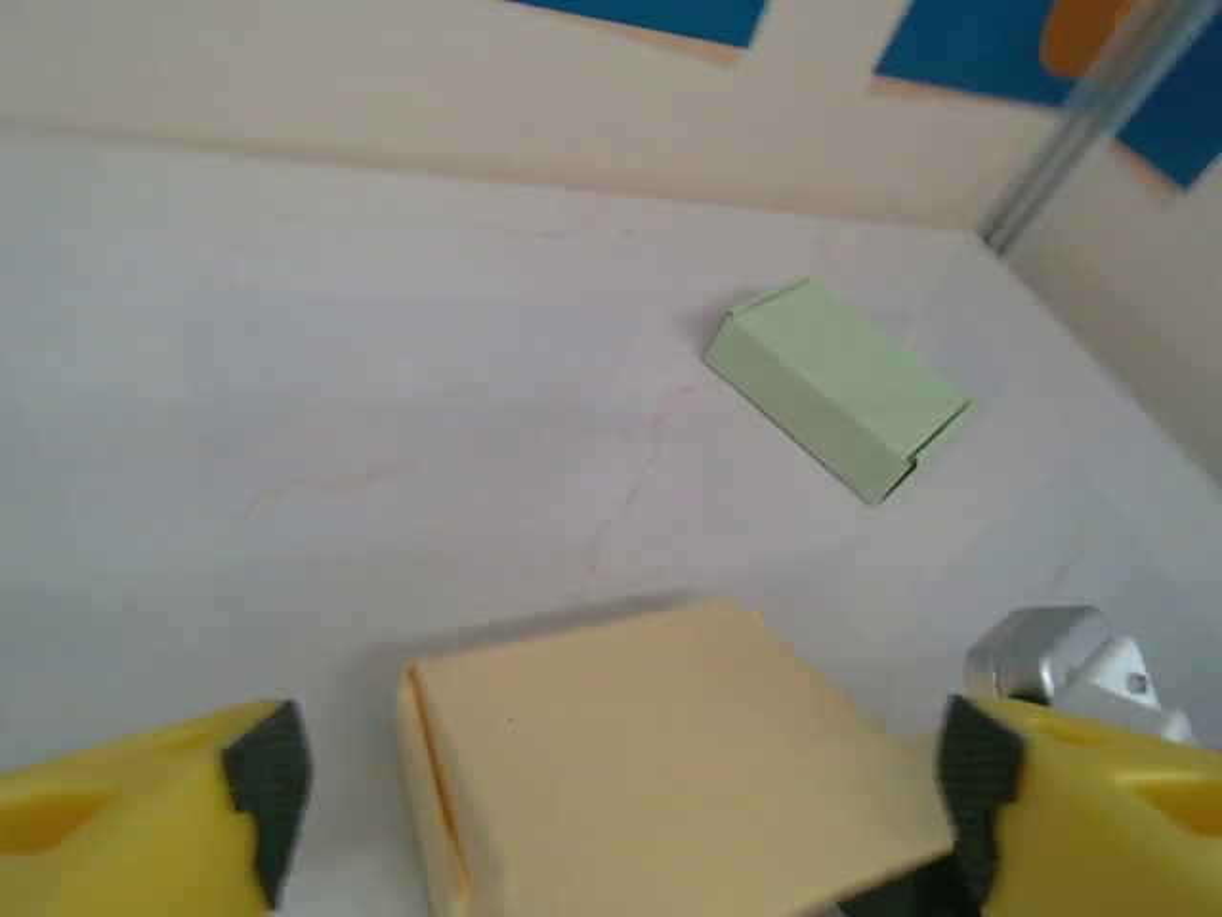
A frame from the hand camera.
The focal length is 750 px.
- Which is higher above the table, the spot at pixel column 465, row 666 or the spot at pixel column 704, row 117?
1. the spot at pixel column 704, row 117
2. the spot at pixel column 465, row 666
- 1. the spot at pixel column 704, row 117
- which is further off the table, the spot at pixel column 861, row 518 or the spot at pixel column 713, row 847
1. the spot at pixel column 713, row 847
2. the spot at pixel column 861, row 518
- 1. the spot at pixel column 713, row 847
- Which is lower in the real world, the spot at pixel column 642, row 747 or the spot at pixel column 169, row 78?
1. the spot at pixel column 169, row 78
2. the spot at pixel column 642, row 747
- 1. the spot at pixel column 169, row 78
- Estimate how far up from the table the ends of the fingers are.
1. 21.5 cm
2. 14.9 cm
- 1. 21.5 cm
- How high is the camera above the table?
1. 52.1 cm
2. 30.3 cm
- 2. 30.3 cm
